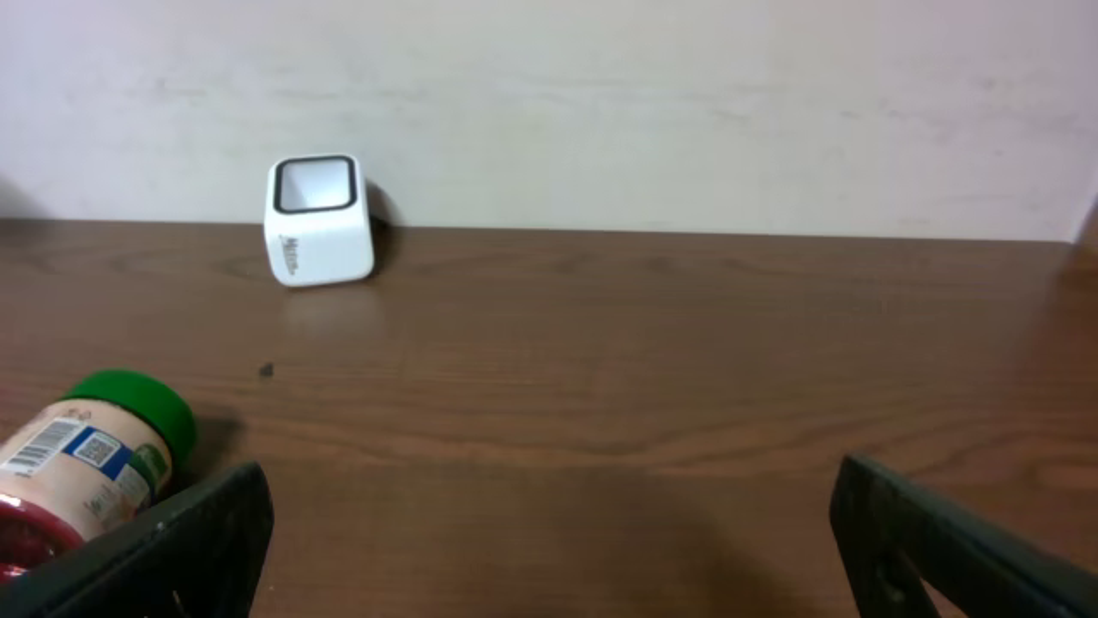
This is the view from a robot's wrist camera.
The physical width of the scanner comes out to 87 millimeters.
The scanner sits 475 millimeters from the camera.
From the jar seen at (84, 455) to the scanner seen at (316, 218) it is 271 millimeters.
